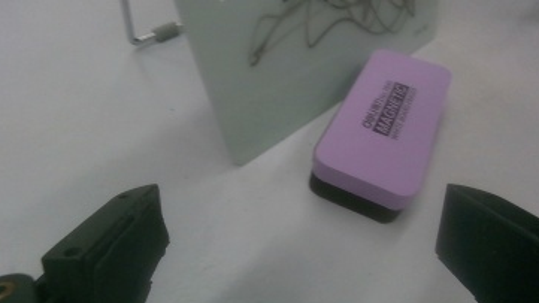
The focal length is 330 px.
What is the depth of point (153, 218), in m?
0.083
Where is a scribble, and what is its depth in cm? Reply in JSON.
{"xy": [314, 17], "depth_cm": 18.0}
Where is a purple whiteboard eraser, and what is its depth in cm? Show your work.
Position in the image: (374, 148)
Endpoints: (333, 117), (430, 150)
Size in pixels = √((430 - 333)² + (150 - 117)²) = 102 px
Physical size ≈ 5.0 cm
Depth = focal length × physical size / size in pixels = 330 × 5.0 / 102 = 16.2 cm
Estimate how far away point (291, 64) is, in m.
0.182
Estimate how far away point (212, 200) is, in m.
0.172
